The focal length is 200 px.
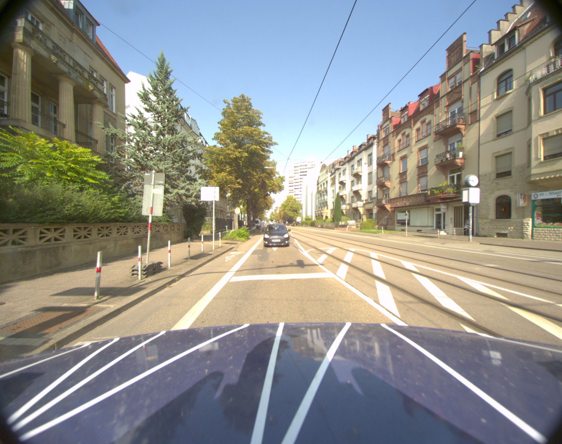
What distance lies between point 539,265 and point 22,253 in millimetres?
17191

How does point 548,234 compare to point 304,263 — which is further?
point 548,234

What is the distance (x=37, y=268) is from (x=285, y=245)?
10487 mm

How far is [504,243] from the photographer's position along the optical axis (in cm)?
1380

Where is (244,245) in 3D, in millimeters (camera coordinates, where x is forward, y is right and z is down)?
(14979, -2861, 1626)

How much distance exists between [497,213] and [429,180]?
7.46 m

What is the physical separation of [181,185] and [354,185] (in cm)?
3897

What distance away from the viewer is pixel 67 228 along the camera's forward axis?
5981 mm

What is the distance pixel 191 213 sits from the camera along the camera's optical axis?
1655 centimetres

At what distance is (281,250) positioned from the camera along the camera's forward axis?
11.5 m

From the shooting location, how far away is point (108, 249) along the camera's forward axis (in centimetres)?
759

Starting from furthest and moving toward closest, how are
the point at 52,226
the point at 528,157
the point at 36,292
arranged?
the point at 528,157 > the point at 52,226 > the point at 36,292

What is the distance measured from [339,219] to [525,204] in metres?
25.6

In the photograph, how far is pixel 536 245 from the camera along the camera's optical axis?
12655 mm

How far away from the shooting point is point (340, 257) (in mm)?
8846

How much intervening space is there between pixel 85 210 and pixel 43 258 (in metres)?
1.91

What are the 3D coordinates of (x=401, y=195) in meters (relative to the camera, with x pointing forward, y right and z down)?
(28.90, 17.50, -4.23)

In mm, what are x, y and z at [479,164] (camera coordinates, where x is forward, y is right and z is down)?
(18375, 18391, -5553)

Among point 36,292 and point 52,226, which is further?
point 52,226

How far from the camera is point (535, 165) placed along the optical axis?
13757 mm

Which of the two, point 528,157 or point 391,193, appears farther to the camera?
point 391,193

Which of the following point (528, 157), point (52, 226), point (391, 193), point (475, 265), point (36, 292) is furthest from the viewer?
point (391, 193)

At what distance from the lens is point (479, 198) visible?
15.0 meters
